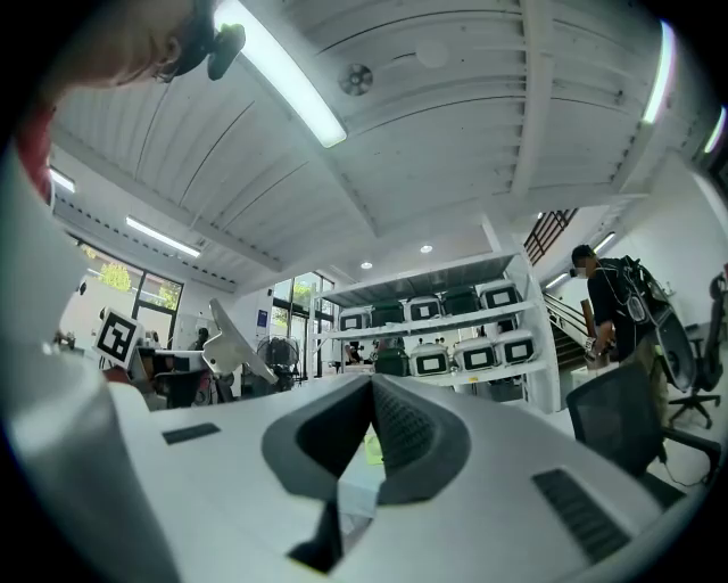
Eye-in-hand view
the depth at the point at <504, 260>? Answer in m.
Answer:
1.20 m
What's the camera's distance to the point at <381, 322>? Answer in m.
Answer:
1.47 m
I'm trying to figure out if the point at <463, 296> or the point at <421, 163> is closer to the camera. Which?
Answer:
the point at <463, 296>
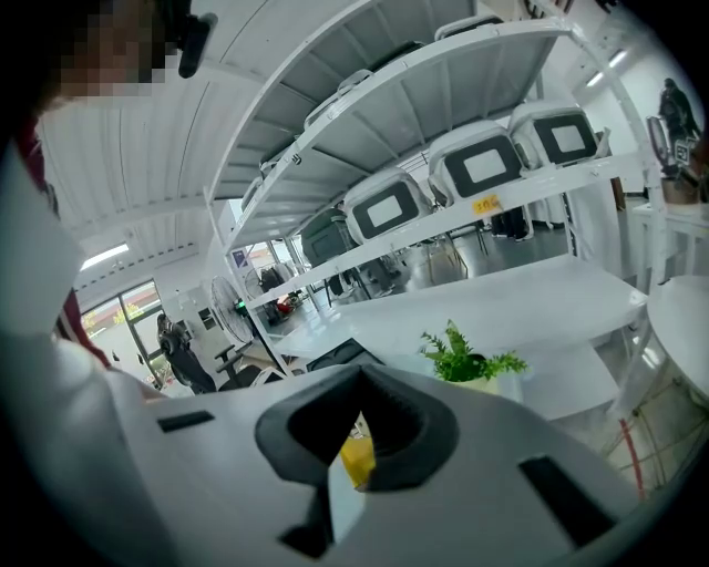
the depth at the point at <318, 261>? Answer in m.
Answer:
0.85 m
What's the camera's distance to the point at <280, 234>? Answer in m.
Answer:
1.32 m
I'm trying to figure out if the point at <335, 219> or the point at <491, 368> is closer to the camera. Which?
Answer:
the point at <491, 368>
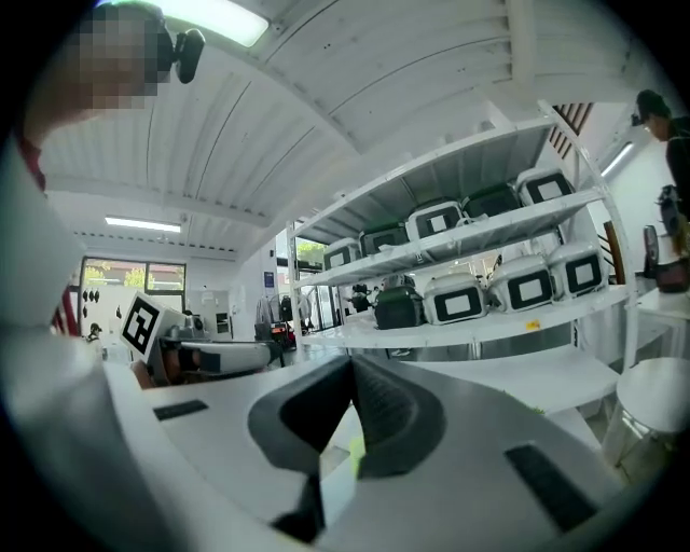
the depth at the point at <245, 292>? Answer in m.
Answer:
3.67 m
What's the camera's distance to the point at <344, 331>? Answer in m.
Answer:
1.16 m
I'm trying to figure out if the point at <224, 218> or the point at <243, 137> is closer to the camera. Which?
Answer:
the point at <243, 137>
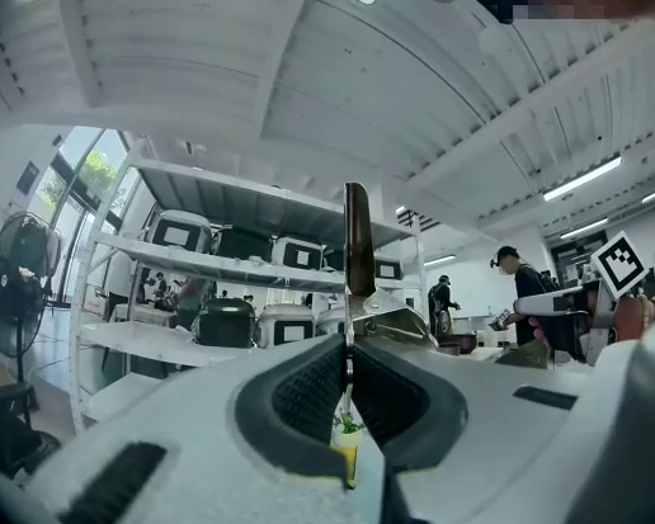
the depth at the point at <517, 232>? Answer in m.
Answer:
3.15 m
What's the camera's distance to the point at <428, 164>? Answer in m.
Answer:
1.96 m
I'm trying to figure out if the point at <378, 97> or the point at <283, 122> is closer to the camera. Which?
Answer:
the point at <378, 97>
